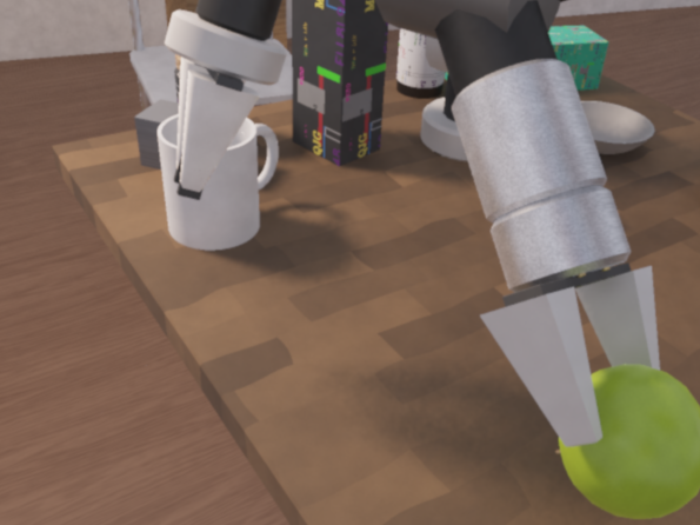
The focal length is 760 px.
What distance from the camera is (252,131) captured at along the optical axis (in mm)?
666

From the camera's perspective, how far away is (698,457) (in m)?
0.377

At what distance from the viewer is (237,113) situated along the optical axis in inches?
18.79

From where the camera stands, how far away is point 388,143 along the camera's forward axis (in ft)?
2.842

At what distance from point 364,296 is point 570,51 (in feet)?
1.772

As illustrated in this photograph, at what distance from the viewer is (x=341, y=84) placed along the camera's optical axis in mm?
761

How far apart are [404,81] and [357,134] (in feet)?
0.640

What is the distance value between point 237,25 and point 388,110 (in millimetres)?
488

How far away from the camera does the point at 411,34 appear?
931mm

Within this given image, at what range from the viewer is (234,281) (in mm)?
643

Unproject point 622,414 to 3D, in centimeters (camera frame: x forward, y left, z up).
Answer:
(37.8, -13.8, -7.7)

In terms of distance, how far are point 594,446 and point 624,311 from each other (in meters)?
0.101

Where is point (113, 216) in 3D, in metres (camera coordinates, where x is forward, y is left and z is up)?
(0.718, 0.218, 0.043)

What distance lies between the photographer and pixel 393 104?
0.955m

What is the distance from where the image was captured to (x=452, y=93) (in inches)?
32.50

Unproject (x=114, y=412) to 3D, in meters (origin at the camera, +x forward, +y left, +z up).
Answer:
(1.699, 0.513, -0.328)
